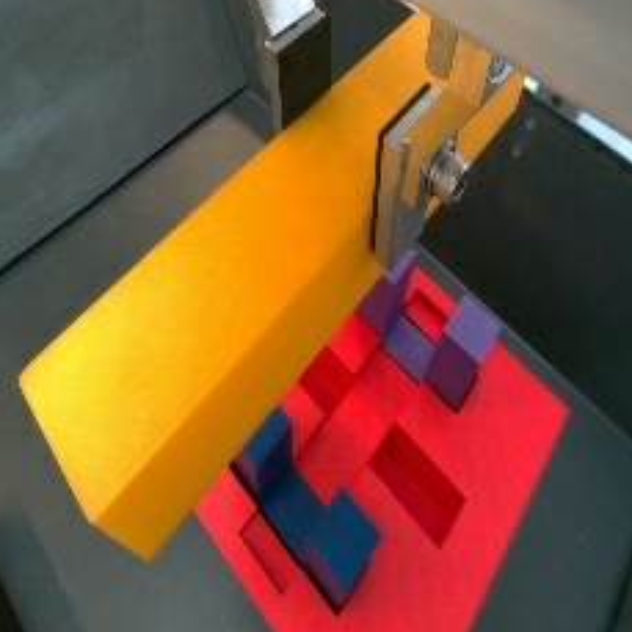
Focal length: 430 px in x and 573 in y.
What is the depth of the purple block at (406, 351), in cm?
35.1
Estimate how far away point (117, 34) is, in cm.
46.8
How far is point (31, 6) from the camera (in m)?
0.424
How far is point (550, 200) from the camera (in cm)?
33.8
